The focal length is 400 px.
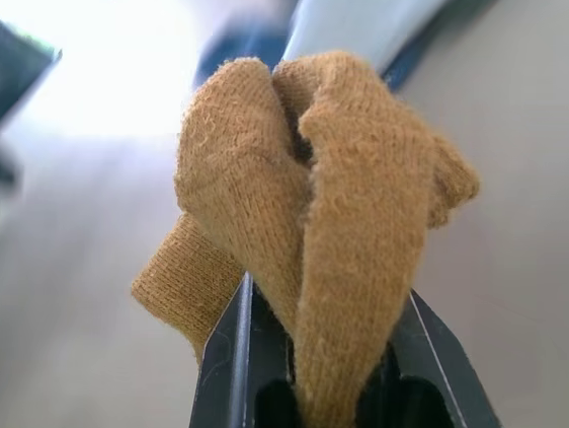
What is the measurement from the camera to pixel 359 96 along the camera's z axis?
0.218 ft

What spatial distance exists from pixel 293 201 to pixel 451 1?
0.174 meters

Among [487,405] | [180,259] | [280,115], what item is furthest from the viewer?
[180,259]

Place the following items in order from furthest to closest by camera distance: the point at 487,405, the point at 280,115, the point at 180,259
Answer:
the point at 180,259, the point at 280,115, the point at 487,405

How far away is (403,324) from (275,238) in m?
0.024

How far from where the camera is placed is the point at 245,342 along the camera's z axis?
60 millimetres

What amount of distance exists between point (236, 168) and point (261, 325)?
0.025 metres

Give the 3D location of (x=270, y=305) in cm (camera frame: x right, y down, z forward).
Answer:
(-0.2, 1.5, 6.5)

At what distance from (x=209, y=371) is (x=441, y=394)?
32 millimetres

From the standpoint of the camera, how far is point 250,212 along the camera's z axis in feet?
0.209

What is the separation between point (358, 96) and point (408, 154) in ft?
0.043

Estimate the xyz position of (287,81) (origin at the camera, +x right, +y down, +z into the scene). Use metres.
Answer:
(0.000, -0.027, 0.081)

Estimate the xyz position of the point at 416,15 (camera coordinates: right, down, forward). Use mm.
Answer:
(61, -92, 187)

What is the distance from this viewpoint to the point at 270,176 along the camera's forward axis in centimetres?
6.6

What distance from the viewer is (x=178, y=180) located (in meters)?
0.073

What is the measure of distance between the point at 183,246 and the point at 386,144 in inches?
2.32

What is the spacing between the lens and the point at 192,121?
2.99 inches

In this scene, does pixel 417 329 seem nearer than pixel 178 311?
Yes

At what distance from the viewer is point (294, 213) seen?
0.210ft

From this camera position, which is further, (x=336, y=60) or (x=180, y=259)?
(x=180, y=259)

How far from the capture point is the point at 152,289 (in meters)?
0.099

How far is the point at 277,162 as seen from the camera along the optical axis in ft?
0.222
